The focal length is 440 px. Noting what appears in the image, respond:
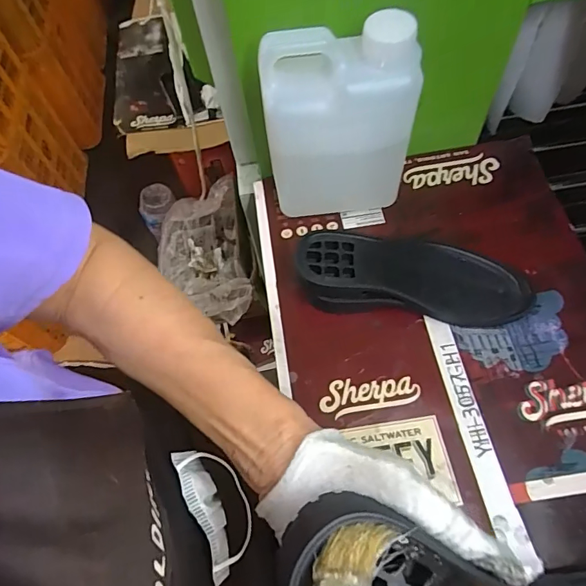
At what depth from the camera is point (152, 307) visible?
0.934ft

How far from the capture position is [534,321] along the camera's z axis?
42.3 cm

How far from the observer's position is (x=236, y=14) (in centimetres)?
43.0

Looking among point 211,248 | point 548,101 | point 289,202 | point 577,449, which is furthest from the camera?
point 211,248

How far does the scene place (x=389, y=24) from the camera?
328mm

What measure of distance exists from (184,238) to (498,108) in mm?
853

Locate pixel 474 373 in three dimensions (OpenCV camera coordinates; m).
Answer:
(0.166, 0.073, 0.406)

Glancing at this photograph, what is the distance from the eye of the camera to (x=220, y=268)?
3.993 ft

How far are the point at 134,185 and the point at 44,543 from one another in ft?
4.229

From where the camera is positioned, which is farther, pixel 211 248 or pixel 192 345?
pixel 211 248

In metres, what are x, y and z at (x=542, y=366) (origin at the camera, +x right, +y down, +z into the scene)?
(0.227, 0.067, 0.403)

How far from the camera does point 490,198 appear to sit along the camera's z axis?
493 mm

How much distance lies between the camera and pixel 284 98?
0.356m

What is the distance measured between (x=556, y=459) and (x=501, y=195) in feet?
0.910

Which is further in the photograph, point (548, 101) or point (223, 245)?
point (223, 245)

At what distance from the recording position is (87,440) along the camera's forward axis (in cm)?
20.1

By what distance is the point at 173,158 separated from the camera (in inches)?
49.78

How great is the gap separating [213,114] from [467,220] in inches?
33.81

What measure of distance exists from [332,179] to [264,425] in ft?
0.882

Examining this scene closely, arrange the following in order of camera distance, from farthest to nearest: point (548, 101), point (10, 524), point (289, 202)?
point (548, 101), point (289, 202), point (10, 524)

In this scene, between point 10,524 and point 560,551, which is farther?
point 560,551

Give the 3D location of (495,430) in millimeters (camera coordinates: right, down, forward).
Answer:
(173, 117, 378)

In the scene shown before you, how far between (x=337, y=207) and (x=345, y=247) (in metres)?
0.078
